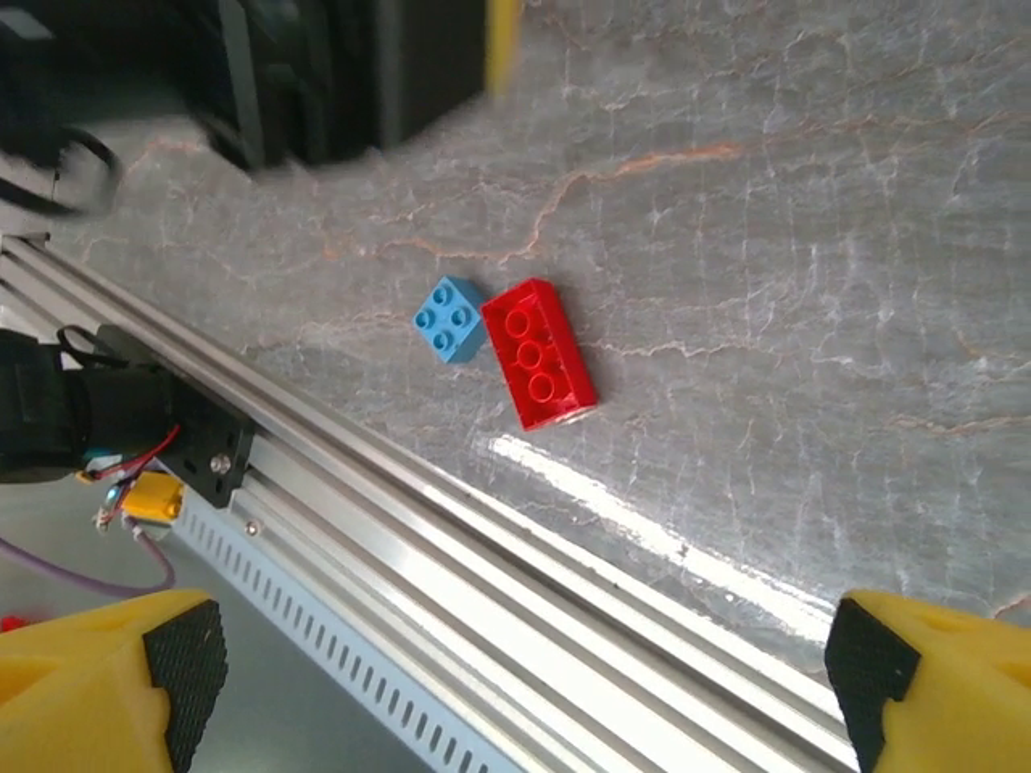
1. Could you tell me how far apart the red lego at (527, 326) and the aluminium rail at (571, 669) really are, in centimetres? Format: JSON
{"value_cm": 16.9}
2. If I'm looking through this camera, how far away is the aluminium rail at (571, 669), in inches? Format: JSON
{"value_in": 12.1}
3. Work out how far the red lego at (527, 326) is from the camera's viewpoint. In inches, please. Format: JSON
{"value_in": 11.7}
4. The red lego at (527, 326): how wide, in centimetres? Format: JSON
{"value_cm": 3.6}
